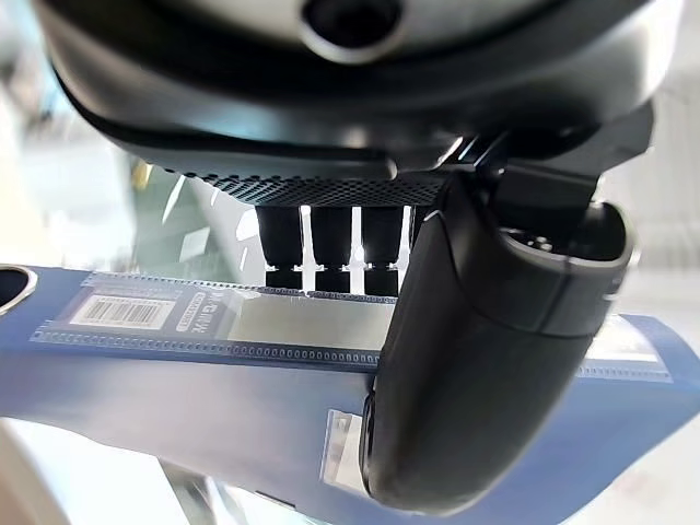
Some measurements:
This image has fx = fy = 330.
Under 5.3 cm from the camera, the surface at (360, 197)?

no

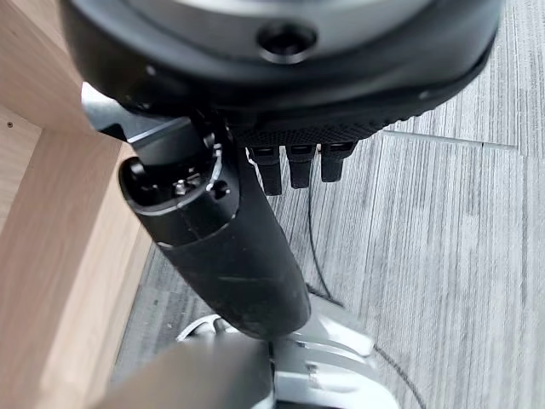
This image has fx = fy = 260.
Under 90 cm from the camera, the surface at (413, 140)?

yes

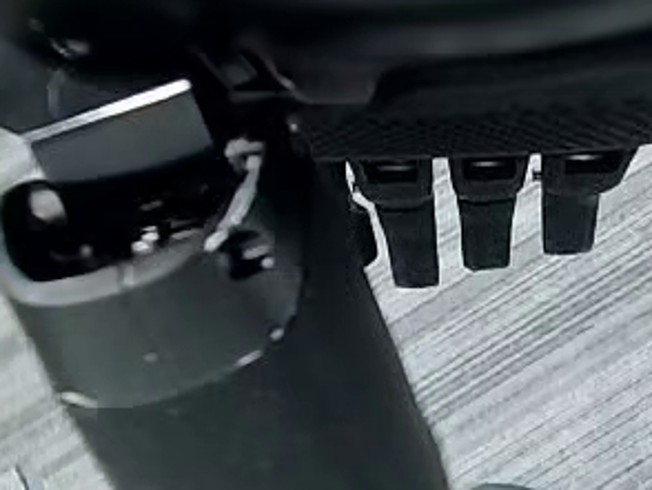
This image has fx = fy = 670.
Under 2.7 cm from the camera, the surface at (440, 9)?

no

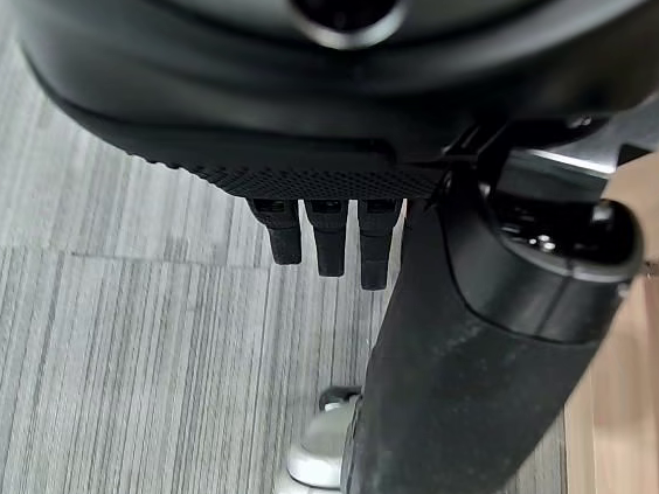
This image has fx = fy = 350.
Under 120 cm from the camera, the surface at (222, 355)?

yes

